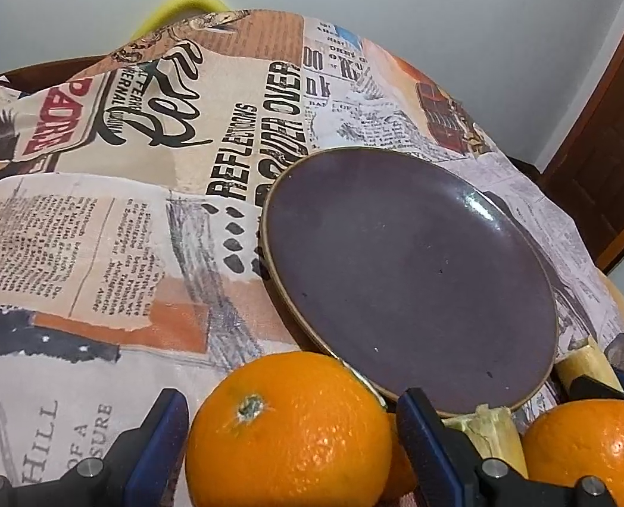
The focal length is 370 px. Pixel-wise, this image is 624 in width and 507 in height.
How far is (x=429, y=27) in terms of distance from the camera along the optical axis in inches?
52.15

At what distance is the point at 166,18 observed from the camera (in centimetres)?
104.7

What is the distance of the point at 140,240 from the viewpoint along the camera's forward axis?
0.544 ft

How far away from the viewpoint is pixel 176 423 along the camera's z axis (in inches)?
3.57

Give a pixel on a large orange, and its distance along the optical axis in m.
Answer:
[287,447], 0.077 m

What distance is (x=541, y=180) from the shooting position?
6.658 ft

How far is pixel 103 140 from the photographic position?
0.217 meters

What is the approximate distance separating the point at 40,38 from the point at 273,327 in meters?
1.529

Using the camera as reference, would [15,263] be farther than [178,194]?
No

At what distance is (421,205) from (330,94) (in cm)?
25.3

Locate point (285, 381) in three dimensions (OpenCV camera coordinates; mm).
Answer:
(-7, 33, 91)

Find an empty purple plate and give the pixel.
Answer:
[412,274]

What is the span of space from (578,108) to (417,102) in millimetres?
2019

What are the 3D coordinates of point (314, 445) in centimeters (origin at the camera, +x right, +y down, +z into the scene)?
(0.1, 4.5, 7.8)

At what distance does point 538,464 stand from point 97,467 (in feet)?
0.462

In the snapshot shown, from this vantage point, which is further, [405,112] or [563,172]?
[563,172]

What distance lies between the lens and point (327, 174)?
230mm

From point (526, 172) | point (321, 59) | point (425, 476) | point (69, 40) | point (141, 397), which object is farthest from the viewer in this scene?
point (526, 172)

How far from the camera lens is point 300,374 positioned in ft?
0.307
